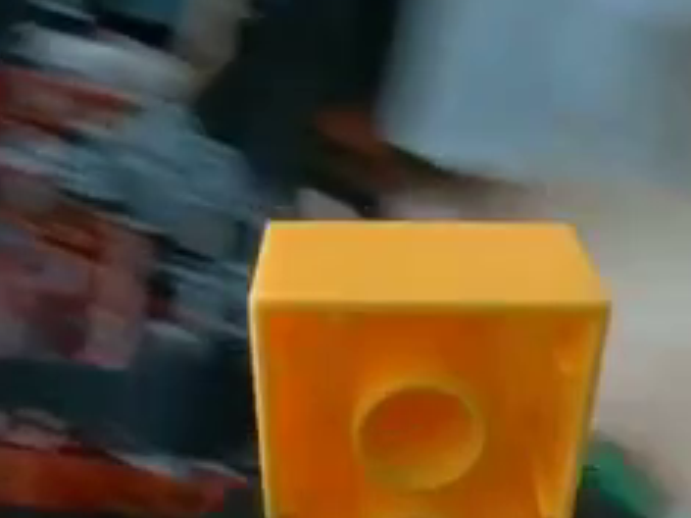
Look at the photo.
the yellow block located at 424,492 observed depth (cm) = 9.2
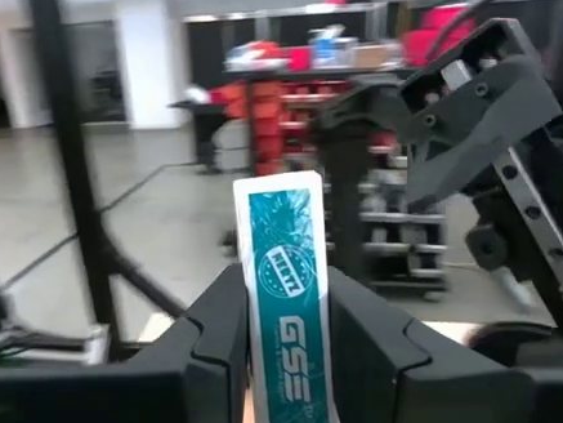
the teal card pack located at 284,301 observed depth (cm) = 8.9
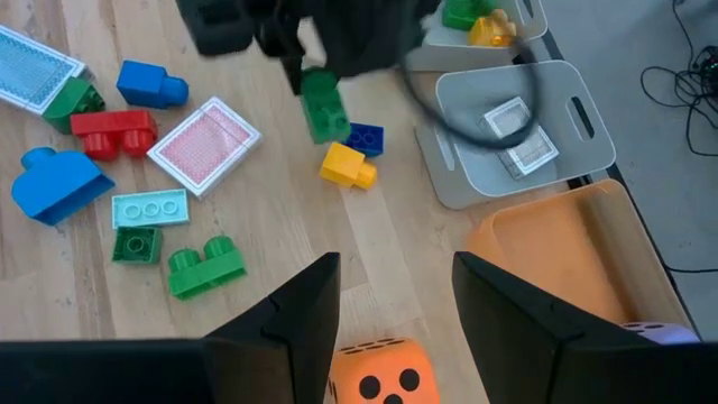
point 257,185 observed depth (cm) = 38.0
